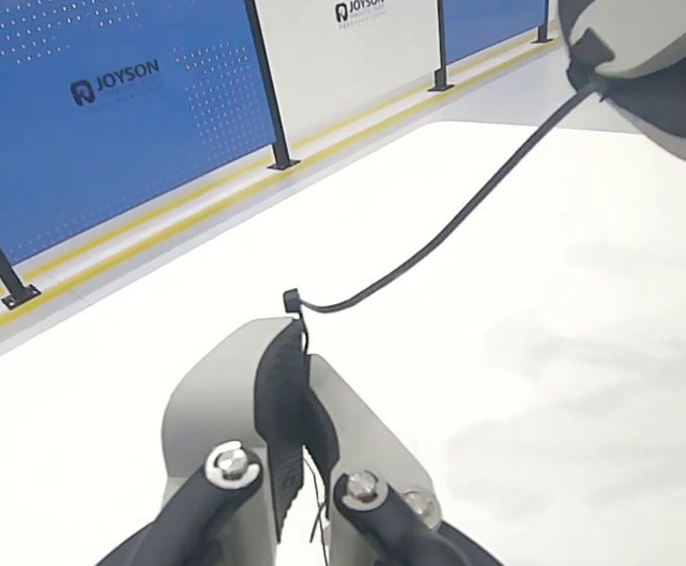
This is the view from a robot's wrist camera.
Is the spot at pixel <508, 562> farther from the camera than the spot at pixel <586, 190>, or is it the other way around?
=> the spot at pixel <586, 190>
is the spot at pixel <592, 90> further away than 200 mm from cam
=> nope
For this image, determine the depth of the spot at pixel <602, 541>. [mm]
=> 200 mm
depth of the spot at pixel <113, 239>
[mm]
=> 2089 mm
